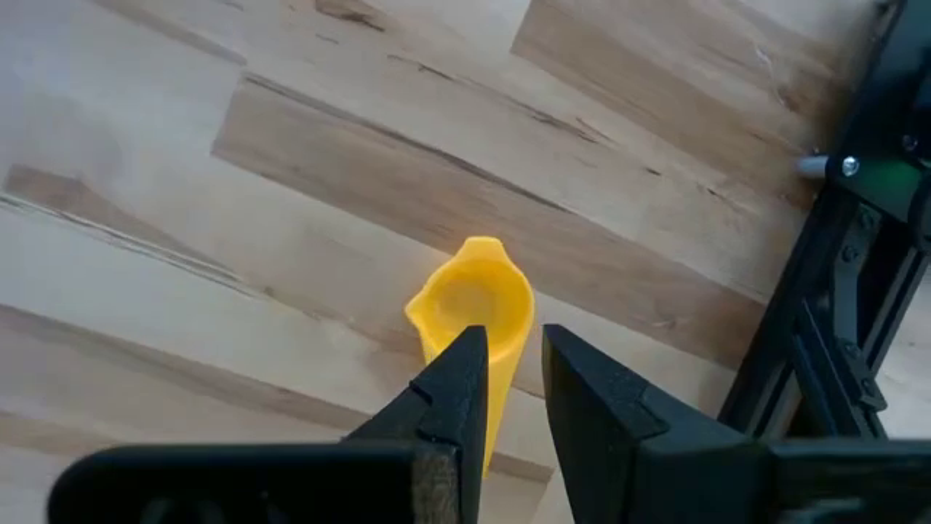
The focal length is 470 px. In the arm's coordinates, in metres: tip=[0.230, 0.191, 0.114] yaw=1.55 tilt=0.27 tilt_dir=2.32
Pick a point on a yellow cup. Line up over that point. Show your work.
Yellow cup: pixel (476, 293)
Going straight down, the gripper lands at: (450, 264)
Gap right in the picture: about 0.012 m
Gap up in the picture: about -0.015 m
Picture right, in the arm's axes = (cos(yaw), sin(yaw)) = (cos(1.55), sin(1.55)) = (0.021, 1.000)
Picture up, in the arm's axes = (-sin(yaw), cos(yaw)) = (-1.000, 0.021)
Move = gap right * picture right + gap up * picture up = 0.012 * (0.021, 1.000) + (-0.015) * (-1.000, 0.021) = (0.015, 0.012) m
Target = tip + move = (0.230, 0.191) + (0.015, 0.012) = (0.245, 0.203) m
Length of the move = sqrt(0.015^2 + 0.012^2) = 0.019 m
Already lined up (within 0.02 m)? 0.019 < 0.02, so yes
